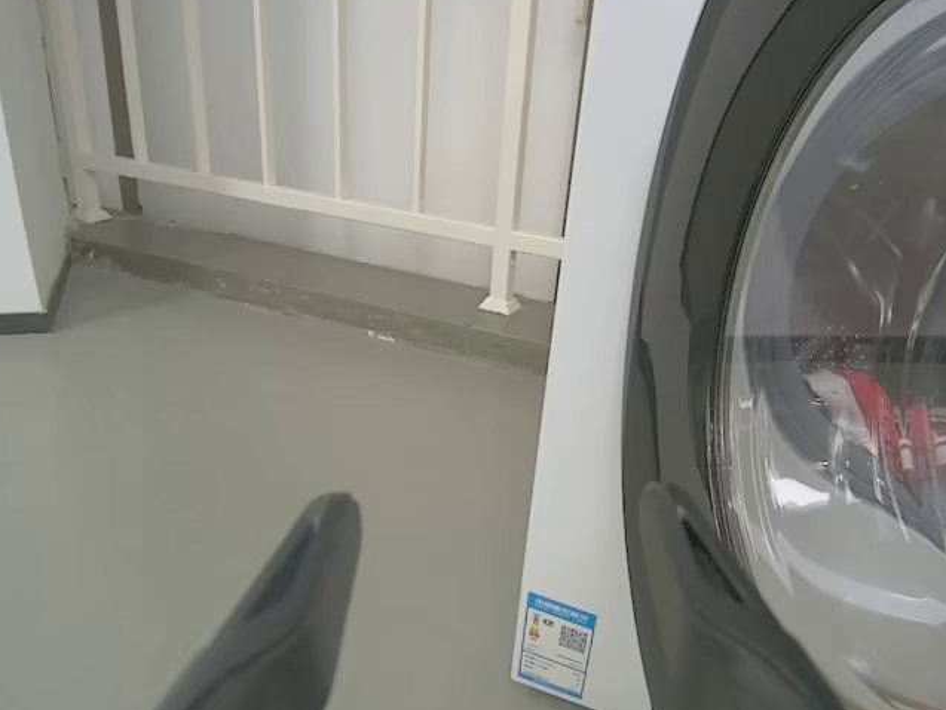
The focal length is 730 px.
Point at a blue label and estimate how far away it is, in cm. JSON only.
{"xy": [554, 643], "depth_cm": 59.3}
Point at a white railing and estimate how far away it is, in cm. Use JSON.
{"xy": [339, 86], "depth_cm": 113.2}
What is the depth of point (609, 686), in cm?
59.2
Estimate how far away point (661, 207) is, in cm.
40.1
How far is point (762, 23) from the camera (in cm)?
33.4
